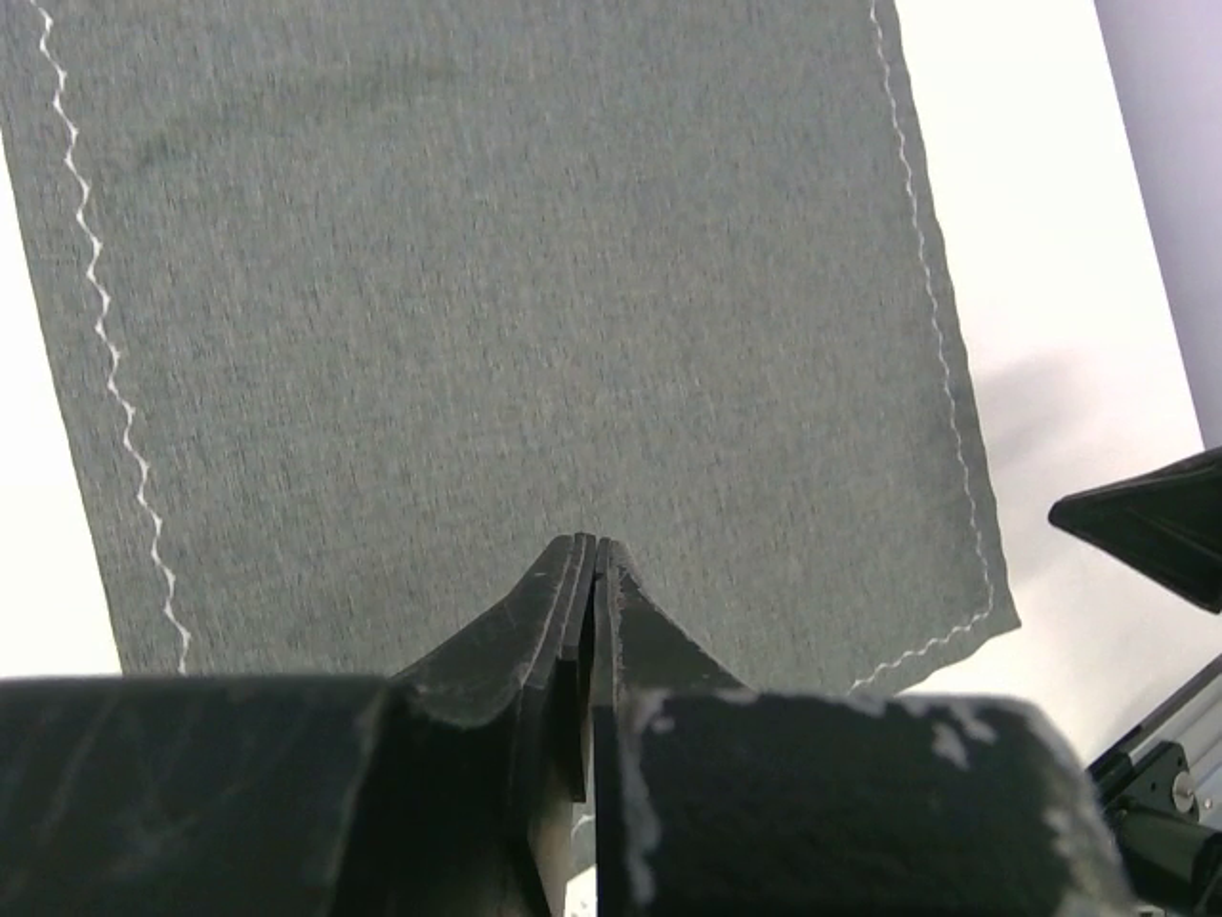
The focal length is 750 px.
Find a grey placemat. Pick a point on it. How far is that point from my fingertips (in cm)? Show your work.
Where the fingertips would meet: pixel (596, 547), depth ~ 15.0 cm
Grey placemat: pixel (464, 281), depth ~ 34.6 cm
Forward = object depth - fingertip depth = 34.6 - 15.0 = 19.6 cm
Right of the fingertips ~ -6.7 cm
Down from the fingertips ~ -10.1 cm
Straight-line distance = sqrt(forward**2 + right**2 + down**2) = sqrt(19.6**2 + (-6.7)**2 + (-10.1)**2) = 23.0 cm
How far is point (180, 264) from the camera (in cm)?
29.4
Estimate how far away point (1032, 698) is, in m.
0.511
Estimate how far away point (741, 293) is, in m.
0.419
